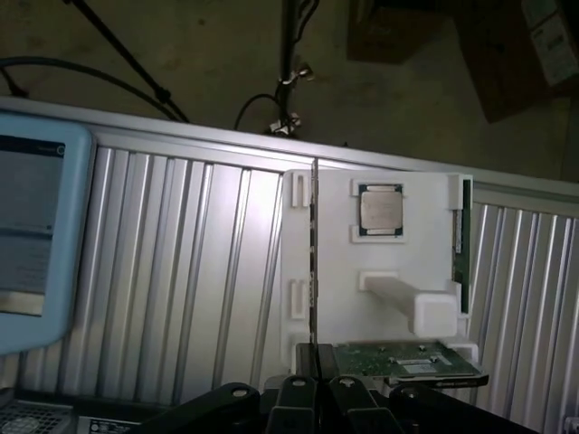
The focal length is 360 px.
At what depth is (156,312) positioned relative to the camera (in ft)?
1.206

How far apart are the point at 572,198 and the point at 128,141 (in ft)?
1.587

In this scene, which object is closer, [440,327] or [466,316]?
[440,327]

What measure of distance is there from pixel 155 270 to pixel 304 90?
3.315 feet

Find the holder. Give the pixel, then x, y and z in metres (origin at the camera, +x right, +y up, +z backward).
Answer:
(408, 270), at (0.125, -0.052, -0.372)

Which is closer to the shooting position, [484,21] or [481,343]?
[481,343]

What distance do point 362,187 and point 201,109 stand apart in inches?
39.04

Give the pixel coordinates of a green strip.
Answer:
(464, 226)

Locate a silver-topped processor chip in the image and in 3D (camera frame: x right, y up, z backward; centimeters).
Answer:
(381, 209), at (9.3, 1.2, -35.9)

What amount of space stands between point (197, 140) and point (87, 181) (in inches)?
4.49

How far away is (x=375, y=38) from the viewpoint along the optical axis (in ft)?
3.527

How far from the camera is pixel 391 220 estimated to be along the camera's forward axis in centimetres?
35.9

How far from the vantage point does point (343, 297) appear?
0.368 metres

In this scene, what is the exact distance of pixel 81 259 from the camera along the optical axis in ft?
1.192

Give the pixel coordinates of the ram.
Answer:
(313,263)

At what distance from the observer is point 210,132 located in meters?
0.371

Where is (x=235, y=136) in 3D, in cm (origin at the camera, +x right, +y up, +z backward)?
(-5.6, 8.8, -37.3)

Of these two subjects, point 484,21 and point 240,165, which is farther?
point 484,21

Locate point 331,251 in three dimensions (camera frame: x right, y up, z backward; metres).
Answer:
(0.044, -0.032, -0.369)

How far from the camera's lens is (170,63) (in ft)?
3.979

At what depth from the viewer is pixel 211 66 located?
121.9cm
